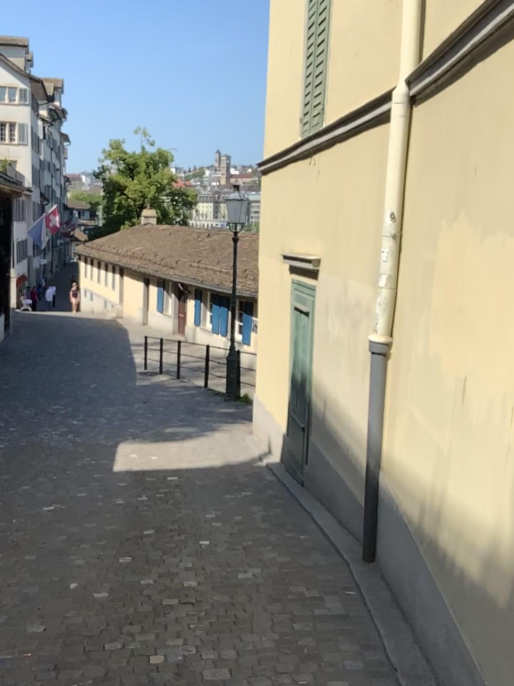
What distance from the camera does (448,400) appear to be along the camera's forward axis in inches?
137

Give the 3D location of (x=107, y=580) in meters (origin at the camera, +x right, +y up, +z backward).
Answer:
(-0.87, -1.38, -4.90)

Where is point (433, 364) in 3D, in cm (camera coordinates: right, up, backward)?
(79, -10, -378)

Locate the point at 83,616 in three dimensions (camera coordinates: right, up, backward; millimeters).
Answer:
(-886, -1395, -4301)

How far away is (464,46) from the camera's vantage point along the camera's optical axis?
3386 mm

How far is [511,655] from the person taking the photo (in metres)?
2.47

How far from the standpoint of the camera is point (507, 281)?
2744 mm

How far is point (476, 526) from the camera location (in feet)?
9.70

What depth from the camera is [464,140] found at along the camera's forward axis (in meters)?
3.40

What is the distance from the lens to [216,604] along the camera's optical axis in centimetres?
446

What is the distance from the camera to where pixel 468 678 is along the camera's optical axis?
9.63 ft

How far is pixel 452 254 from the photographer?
3518mm
